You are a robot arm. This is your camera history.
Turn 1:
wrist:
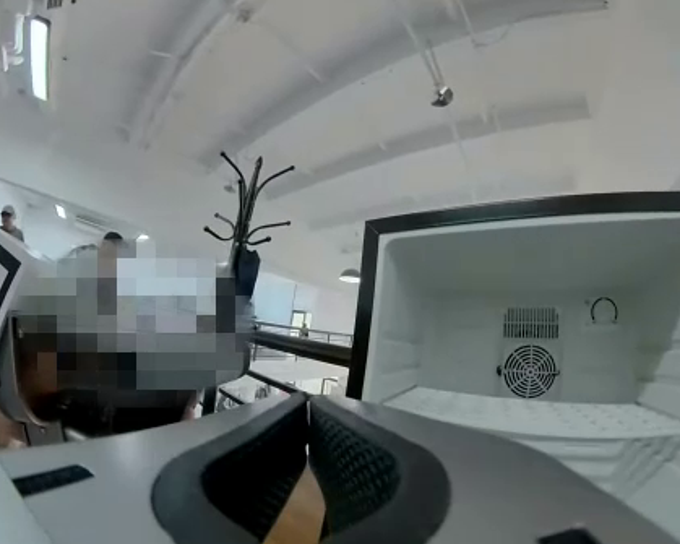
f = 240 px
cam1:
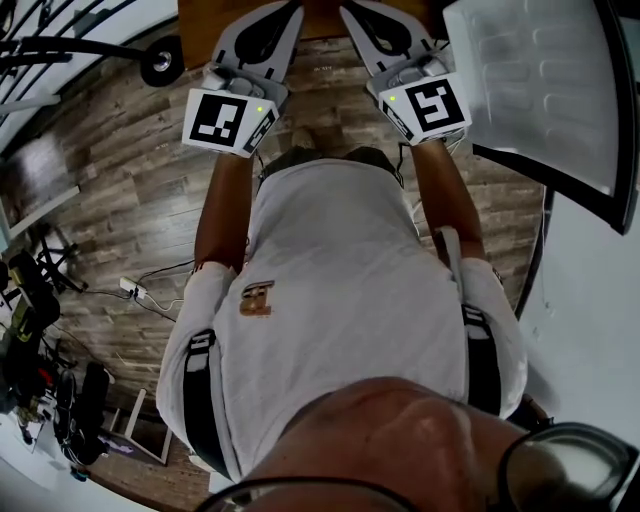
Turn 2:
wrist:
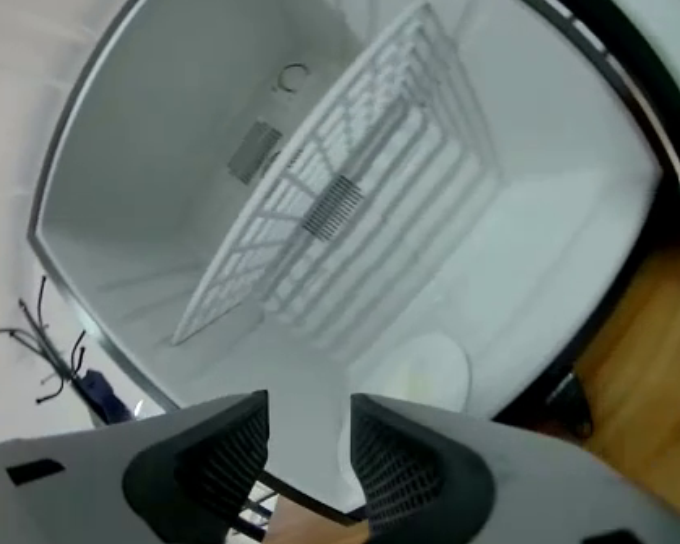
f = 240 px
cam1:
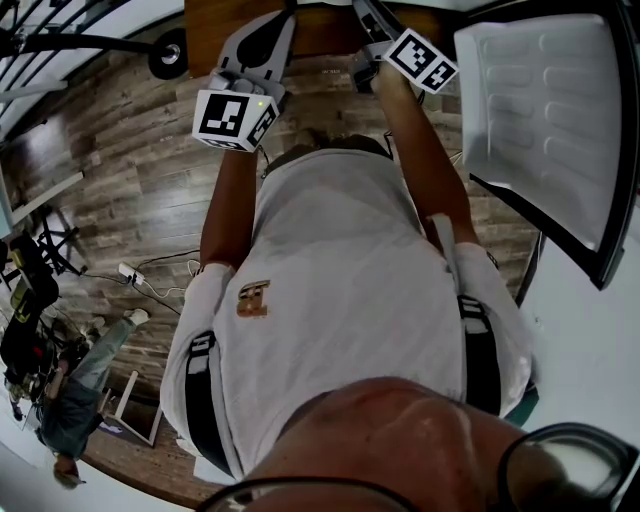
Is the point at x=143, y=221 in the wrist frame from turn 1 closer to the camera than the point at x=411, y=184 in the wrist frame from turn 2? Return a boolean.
False
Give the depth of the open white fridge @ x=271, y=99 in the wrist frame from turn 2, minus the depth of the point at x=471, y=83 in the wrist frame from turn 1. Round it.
-2.2 metres.
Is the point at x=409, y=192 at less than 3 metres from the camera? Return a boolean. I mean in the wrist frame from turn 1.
False
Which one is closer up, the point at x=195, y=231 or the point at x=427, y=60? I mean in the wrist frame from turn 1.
The point at x=427, y=60.
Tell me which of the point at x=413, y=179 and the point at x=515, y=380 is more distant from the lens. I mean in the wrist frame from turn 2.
The point at x=413, y=179.
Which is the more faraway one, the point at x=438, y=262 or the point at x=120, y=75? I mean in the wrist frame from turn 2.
The point at x=438, y=262.
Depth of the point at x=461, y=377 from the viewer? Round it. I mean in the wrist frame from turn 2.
Approximately 0.2 metres.
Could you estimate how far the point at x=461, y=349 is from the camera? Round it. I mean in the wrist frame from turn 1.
Approximately 0.4 metres.
